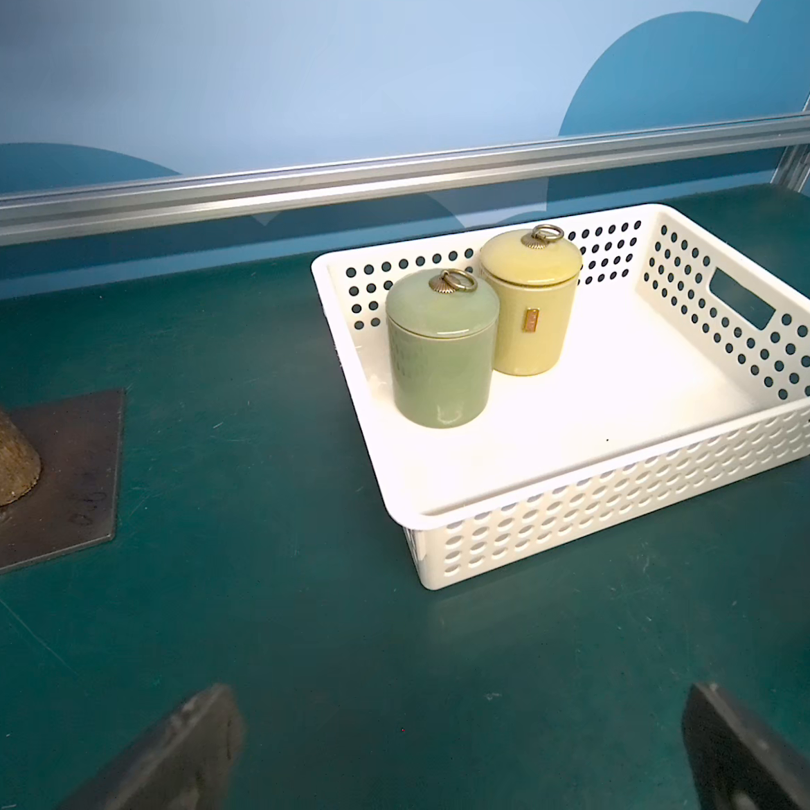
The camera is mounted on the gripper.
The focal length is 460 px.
1. To reach the white perforated basket at column 681, row 399, which way would the yellow canister at column 529, row 260 need to slide across the image, right or left?
1) right 2) left
1
2. Is the green canister at column 441, row 306 too wide for the fingers, given they open to 200mm?
1) No 2) Yes
1
3. Given the white perforated basket at column 681, row 399, is the green canister at column 441, row 306 left or right of it in the image?
1) left 2) right
1
4. Considering only the image's vertical axis, to reach the yellow canister at column 529, row 260, which way does the white perforated basket at column 681, row 399 need to move?
1) down 2) up
2
